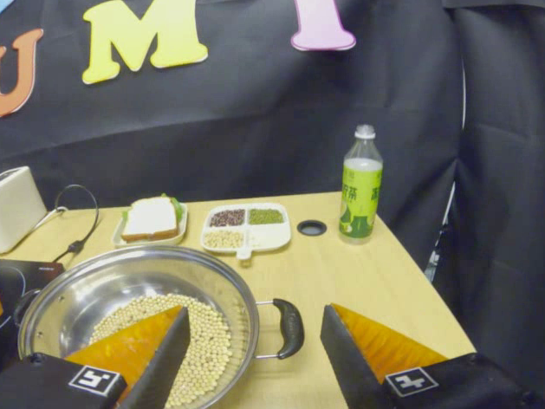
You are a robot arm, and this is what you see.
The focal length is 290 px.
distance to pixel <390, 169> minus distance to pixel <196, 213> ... 158 mm
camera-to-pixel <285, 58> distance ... 611 mm
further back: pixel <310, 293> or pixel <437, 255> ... pixel <437, 255>
